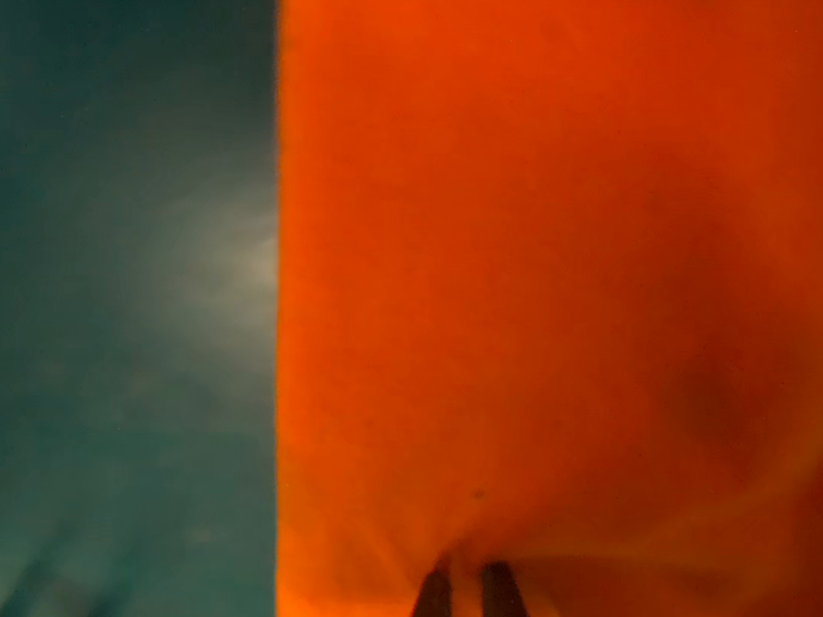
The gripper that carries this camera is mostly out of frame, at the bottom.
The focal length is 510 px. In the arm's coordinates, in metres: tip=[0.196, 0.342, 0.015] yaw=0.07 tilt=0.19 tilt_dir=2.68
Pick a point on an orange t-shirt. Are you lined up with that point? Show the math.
Orange t-shirt: pixel (733, 165)
Going straight down, the gripper lands at: (451, 586)
Offset right in the picture ≈ 0.037 m
Offset up in the picture ≈ 0.075 m
Picture right, in the arm's axes = (cos(yaw), sin(yaw)) = (cos(0.07), sin(0.07)) = (0.998, 0.070)
Picture up, in the arm's axes = (-sin(yaw), cos(yaw)) = (-0.070, 0.998)
Move = offset right × picture right + offset up × picture up = 0.037 × (0.998, 0.070) + 0.075 × (-0.070, 0.998) = (0.032, 0.077) m
Goal = tip + move = (0.196, 0.342) + (0.032, 0.077) = (0.228, 0.419) m
Length of the move = √(0.032² + 0.077²) = 0.083 m
Lined up (within 0.02 m)? 0.083 ≥ 0.02, so no
